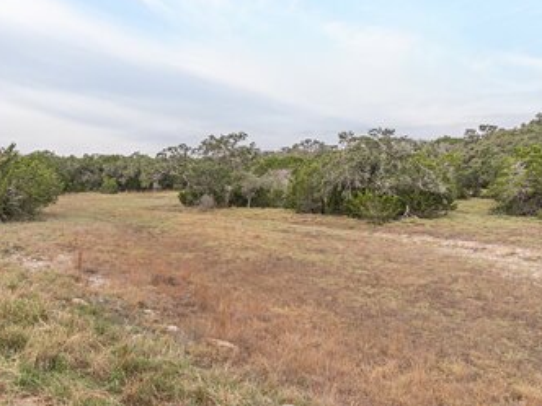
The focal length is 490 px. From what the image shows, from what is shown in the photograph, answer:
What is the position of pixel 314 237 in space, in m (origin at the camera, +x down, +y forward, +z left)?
(1.51, 22.31, -1.77)

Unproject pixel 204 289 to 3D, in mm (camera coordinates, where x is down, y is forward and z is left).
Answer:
(2028, 11369, 1597)

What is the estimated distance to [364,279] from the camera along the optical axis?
45.8ft

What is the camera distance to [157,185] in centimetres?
5384

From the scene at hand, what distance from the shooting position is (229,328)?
8.44m

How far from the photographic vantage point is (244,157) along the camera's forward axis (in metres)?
41.2

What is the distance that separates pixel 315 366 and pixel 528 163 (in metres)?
28.6

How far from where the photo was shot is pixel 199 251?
17044 mm

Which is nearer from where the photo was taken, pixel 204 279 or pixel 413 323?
pixel 413 323

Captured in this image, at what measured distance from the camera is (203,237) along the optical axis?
20.6 meters

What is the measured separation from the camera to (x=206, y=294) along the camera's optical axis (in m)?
10.9

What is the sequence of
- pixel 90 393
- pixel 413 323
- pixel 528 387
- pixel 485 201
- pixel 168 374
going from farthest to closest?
pixel 485 201, pixel 413 323, pixel 528 387, pixel 168 374, pixel 90 393

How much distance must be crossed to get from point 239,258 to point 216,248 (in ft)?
6.28

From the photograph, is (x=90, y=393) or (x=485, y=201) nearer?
(x=90, y=393)

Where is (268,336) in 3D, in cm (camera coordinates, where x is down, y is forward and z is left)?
(222, 828, 10)

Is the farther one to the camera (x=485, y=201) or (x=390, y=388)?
(x=485, y=201)

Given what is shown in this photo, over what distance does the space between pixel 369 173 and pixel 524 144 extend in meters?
26.2

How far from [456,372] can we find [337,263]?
8524mm

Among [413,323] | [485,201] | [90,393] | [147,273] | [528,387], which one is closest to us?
[90,393]

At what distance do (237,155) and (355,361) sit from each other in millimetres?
33358

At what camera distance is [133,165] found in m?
54.5

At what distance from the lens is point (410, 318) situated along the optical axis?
34.5ft

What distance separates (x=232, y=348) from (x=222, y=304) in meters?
2.84
